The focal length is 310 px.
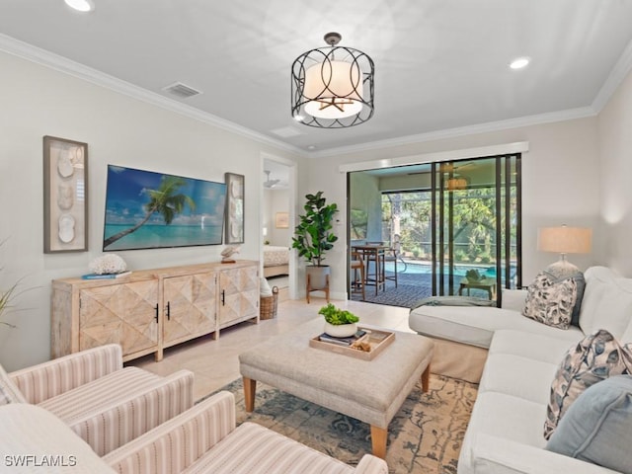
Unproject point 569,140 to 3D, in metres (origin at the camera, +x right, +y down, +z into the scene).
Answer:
(3.06, -1.16, 3.78)

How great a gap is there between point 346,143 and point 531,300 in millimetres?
3548

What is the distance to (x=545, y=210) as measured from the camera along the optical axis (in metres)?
3.93

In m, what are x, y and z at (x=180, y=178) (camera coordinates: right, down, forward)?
(-1.55, -0.67, 3.58)

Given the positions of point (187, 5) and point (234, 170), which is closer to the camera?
point (187, 5)

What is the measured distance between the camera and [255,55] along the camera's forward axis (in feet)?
8.46

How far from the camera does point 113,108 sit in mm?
3041

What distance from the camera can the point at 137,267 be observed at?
3.26 m

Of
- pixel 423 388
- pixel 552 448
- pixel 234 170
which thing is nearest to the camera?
pixel 552 448

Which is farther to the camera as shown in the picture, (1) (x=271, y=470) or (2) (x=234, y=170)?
(2) (x=234, y=170)

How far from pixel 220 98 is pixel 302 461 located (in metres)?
3.42

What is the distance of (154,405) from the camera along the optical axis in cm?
136

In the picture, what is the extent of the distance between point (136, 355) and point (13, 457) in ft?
8.70

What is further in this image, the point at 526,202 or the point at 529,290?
the point at 526,202

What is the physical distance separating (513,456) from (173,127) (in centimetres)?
394

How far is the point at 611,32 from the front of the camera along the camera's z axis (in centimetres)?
225

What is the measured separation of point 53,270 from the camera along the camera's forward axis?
265cm

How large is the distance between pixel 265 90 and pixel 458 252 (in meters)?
3.45

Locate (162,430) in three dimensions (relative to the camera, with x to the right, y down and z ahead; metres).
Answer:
(-0.53, 0.66, 1.08)

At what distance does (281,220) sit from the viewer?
10.2 metres

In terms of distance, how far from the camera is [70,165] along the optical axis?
2709 mm

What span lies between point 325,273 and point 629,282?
3.86 m

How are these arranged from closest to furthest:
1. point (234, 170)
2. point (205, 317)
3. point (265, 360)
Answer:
point (265, 360) < point (205, 317) < point (234, 170)
